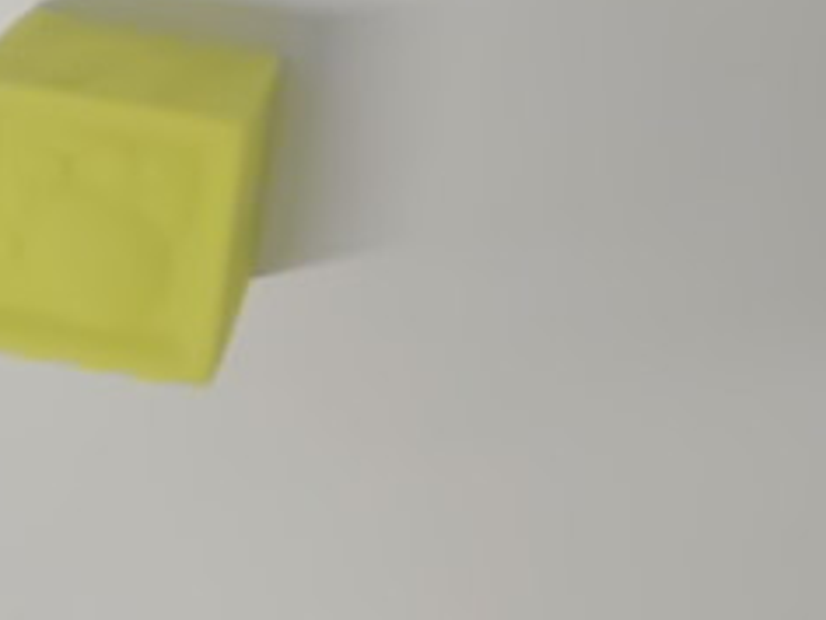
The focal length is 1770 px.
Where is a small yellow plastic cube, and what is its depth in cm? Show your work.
Location: (103, 197)
Edge pixels: (71, 357), (129, 29)
Size in pixels = sqrt((129 - 71)^2 + (357 - 29)^2) = 333 px
Real size ≈ 6.8 cm
Distance from the camera = focal length * real size / size in pixels = 1770 * 6.8 / 333 = 36.1 cm
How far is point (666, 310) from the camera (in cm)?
38.8
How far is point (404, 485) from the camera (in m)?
0.402
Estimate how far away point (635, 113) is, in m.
0.376
